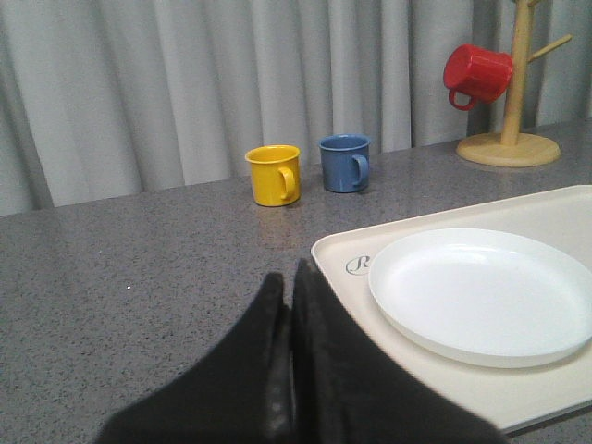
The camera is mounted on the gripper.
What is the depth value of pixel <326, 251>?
494 mm
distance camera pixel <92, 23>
631 mm
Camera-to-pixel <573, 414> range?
282 mm
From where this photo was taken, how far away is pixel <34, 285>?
493 mm
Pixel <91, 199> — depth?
719 mm
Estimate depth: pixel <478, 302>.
389 mm
